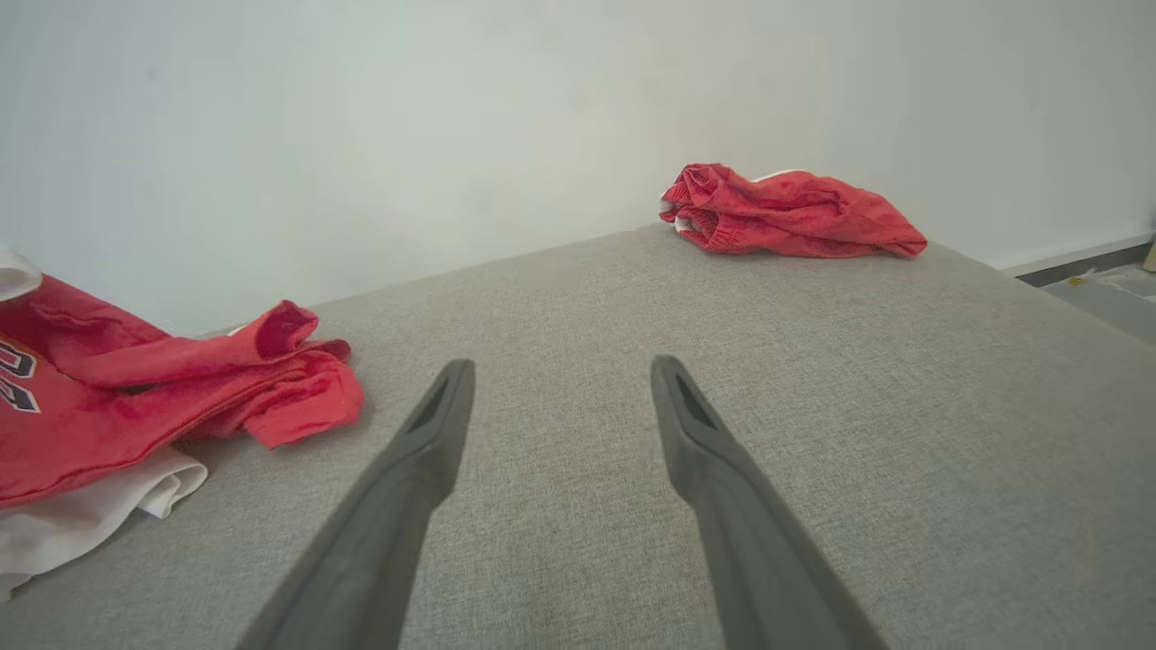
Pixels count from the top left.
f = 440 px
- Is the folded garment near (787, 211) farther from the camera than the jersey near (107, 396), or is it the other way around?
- the folded garment
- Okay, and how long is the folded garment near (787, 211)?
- 19.7cm
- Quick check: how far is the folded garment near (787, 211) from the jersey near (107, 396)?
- 43.9cm
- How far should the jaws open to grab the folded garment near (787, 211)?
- 6.2cm
